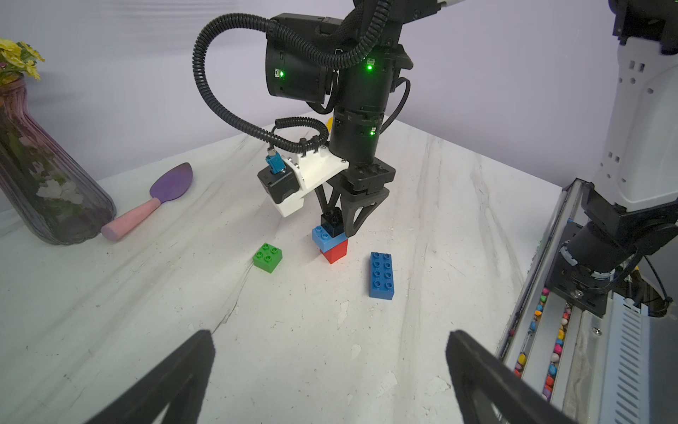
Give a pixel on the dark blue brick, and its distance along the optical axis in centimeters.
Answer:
(381, 275), 35.6 centimeters

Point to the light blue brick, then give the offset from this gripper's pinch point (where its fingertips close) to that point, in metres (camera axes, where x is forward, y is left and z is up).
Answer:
(323, 237), offset (0.252, 0.017, 0.012)

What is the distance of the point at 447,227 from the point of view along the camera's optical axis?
46.6 cm

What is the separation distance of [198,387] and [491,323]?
376 millimetres

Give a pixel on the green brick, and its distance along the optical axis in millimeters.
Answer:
(268, 257), 366 millimeters

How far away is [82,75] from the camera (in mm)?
425

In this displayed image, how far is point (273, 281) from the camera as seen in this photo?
0.357m

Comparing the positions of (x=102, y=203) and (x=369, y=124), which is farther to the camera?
(x=102, y=203)

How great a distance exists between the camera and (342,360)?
28.7 centimetres

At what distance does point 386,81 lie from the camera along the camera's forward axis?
235mm

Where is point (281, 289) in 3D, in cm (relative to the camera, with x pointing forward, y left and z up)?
(34.9, 7.9, -11.0)

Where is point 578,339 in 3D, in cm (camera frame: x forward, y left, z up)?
(32.5, -33.4, -16.7)

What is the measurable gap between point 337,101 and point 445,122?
65.3 cm

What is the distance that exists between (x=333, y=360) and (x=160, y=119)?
23.19 inches

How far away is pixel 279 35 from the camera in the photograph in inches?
8.17

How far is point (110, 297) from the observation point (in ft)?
1.060

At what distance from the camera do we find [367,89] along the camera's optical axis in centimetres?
23.2

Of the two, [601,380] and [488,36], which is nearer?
[601,380]

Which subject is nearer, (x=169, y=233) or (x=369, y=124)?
(x=369, y=124)

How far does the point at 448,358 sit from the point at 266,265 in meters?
0.306
